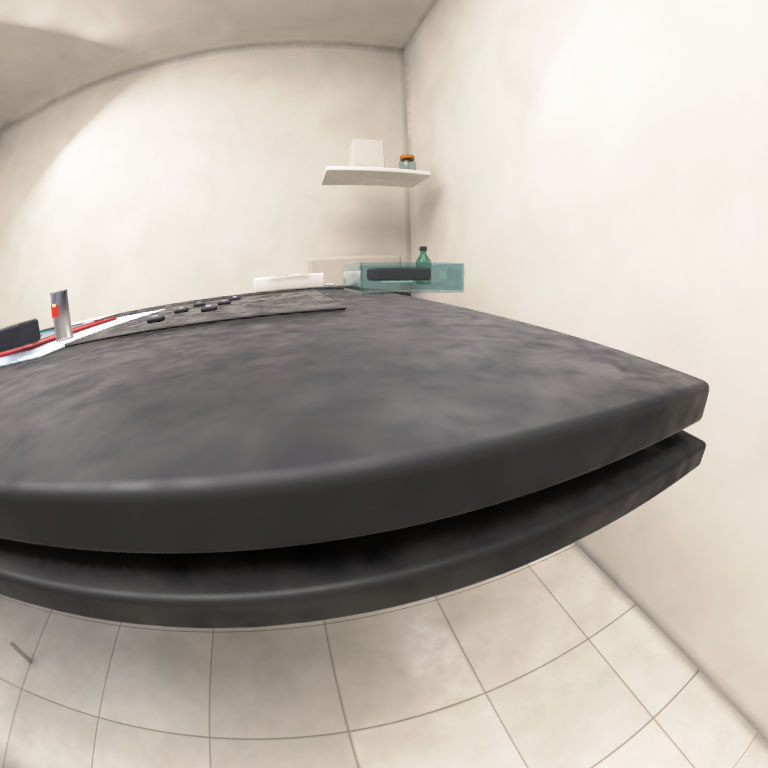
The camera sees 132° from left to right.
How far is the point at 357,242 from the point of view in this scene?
1.976 metres

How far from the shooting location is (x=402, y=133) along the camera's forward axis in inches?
70.68

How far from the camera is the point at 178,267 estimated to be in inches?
67.68

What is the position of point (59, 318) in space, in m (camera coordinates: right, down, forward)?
(-0.568, -0.115, 0.380)

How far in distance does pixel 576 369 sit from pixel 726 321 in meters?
0.613

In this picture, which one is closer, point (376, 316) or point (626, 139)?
point (376, 316)

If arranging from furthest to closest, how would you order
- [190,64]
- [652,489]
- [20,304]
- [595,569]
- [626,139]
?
[20,304] → [190,64] → [595,569] → [626,139] → [652,489]

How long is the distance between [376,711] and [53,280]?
9.355ft

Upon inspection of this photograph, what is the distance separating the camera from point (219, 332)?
332mm

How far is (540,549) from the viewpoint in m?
0.113

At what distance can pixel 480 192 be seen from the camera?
47.17 inches

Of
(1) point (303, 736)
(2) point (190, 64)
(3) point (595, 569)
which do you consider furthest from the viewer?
(2) point (190, 64)

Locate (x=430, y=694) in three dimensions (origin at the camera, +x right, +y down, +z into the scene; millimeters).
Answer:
(100, 665, 493)

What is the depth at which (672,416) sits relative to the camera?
13.5 centimetres

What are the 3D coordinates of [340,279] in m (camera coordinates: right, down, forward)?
(-0.249, -0.597, 1.839)

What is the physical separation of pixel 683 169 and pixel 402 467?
2.785 ft

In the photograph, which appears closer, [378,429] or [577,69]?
[378,429]

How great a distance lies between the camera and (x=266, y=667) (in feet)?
1.783

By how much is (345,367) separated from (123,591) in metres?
0.153

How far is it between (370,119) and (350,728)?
2.755 m

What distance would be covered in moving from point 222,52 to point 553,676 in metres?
3.348

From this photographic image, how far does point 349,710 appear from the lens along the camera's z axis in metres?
0.458

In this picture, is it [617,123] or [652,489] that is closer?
[652,489]
